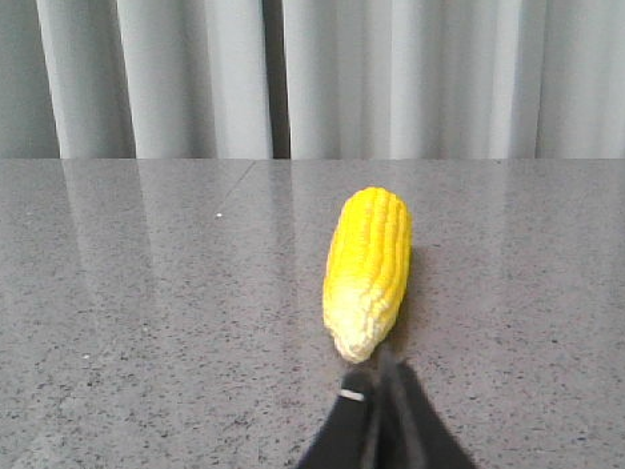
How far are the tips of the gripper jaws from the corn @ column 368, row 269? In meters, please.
0.223m.
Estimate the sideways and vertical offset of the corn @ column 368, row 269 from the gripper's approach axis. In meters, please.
Left by 0.006m, then down by 0.063m.
